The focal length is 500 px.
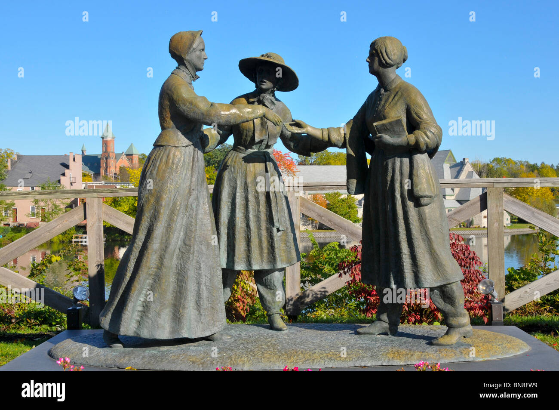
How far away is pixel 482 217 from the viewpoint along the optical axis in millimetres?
35375

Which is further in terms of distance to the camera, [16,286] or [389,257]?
[16,286]

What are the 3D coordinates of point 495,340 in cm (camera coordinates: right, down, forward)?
(167, 105, 390)

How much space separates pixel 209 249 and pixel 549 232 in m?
4.42

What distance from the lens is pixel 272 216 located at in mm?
4156

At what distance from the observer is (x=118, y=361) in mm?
3645

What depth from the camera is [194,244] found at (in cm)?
380

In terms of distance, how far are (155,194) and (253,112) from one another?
3.12ft

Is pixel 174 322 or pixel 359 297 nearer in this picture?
pixel 174 322

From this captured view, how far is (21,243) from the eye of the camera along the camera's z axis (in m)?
5.84

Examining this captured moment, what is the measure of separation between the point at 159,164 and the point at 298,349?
1.72 m

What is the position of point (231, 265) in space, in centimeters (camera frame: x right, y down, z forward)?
(-40, 50, 417)

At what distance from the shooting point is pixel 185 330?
372cm

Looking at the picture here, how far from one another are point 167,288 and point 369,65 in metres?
2.30

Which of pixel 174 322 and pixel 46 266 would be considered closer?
pixel 174 322

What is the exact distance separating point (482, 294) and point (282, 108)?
2.63m

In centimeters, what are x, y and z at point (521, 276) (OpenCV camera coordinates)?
(315, 93, 655)

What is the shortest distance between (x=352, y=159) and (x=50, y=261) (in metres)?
4.74

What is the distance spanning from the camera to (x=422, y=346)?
12.4 feet

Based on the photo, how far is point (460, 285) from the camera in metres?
3.82

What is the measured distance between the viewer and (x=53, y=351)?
3.91 meters
